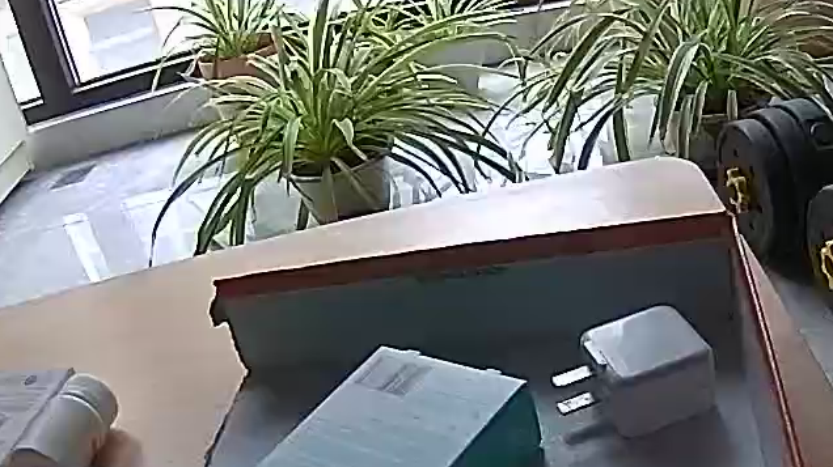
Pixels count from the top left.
The white charger, as compared with the teal carton at column 381, row 458, is found further to the right in the image.
Sliding the teal carton at column 381, row 458 over to the white charger would move it in the image in this vertical direction: up.
